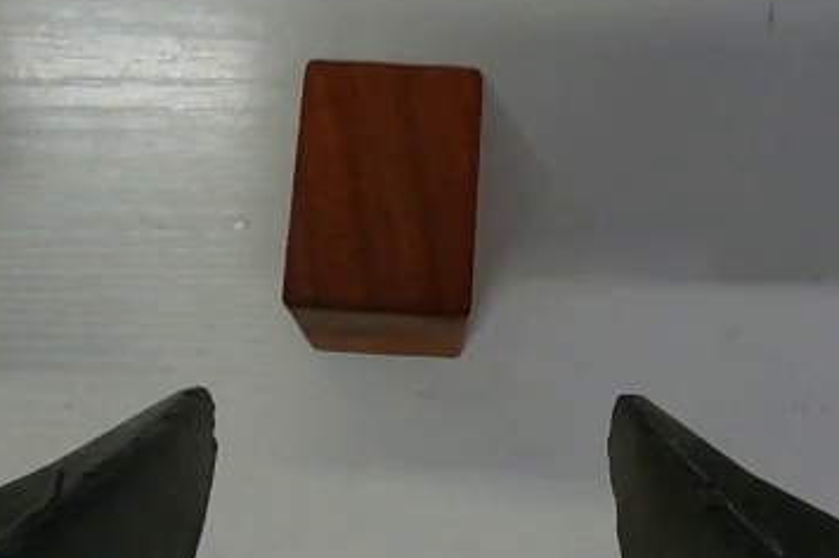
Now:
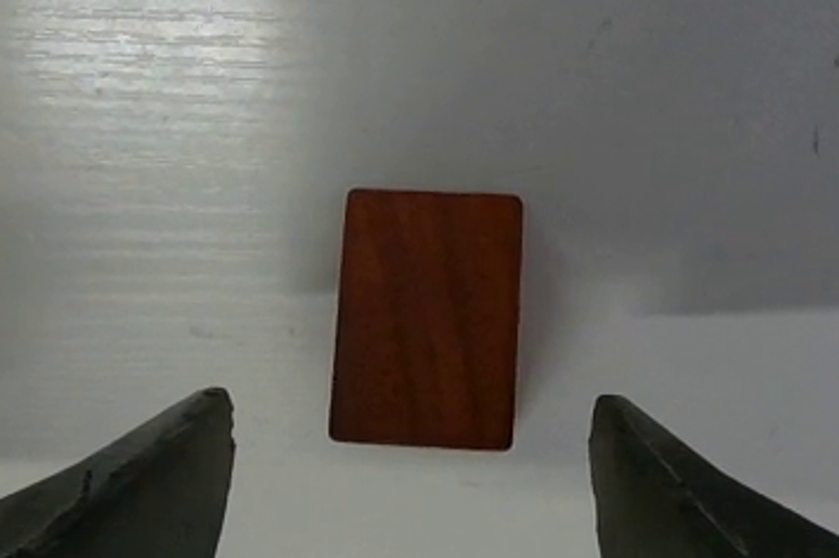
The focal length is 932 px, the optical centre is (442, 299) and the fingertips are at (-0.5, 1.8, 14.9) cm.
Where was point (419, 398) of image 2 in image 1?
[375, 263]
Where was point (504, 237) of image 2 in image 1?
[464, 108]
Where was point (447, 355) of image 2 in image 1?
[406, 213]
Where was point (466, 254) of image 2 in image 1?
[425, 123]
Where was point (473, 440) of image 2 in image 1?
[432, 306]
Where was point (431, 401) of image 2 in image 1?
[388, 266]
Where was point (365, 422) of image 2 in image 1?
[319, 286]
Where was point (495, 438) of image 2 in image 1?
[453, 302]
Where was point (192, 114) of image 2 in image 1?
out of view
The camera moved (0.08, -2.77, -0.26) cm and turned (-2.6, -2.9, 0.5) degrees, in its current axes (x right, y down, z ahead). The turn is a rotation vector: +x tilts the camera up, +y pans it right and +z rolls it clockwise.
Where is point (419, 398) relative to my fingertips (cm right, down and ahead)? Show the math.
Same point in image 1: (375, 263)
Lens distortion: small
Without the rotation = (375, 263) rotated by (2.6, 2.9, -0.5) degrees = (422, 221)
Shift in y = 221 − 398 = -177 px
Pixels from centre = 221 − 299 = -78 px
Depth = (focal length × move down − pixels from centre × move ahead) ÷ shift = (932 × (-2.77) − (-78) × (-0.26)) ÷ (-177) = (-2581.64 − 20.28) ÷ (-177) = -2601.92 ÷ (-177) = 14.7 cm
Right of the camera = (x − centre x) × depth ÷ focal length = (419 − 442) × 14.7 ÷ 932 = -0.4 cm
Down from the camera = (y − centre y) × depth ÷ focal length = (398 − 299) × 14.7 ÷ 932 = 1.6 cm
From the fingertips = (right, down, depth) − fingertips = (-0.4, 1.6, 14.7) − (-0.5, 1.8, 14.9) = (0.1, -0.2, -0.2) cm
Between the fingers? yes
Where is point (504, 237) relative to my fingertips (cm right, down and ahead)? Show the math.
Same point in image 1: (464, 108)
Lens distortion: small
Without the rotation = (464, 108) rotated by (2.6, 2.9, -0.5) degrees = (510, 63)
Shift in y = 63 − 237 = -174 px
Pixels from centre = 63 − 299 = -236 px
Depth = (focal length × move down − pixels from centre × move ahead) ÷ shift = (932 × (-2.77) − (-236) × (-0.26)) ÷ (-174) = (-2581.64 − 61.36) ÷ (-174) = -2643 ÷ (-174) = 15.2 cm
Right of the camera = (x − centre x) × depth ÷ focal length = (504 − 442) × 15.2 ÷ 932 = 1.0 cm
Down from the camera = (y − centre y) × depth ÷ focal length = (237 − 299) × 15.2 ÷ 932 = -1.0 cm
From the fingertips = (right, down, depth) − fingertips = (1.0, -1.0, 15.2) − (-0.5, 1.8, 14.9) = (1.5, -2.8, 0.3) cm
Between the fingers? no
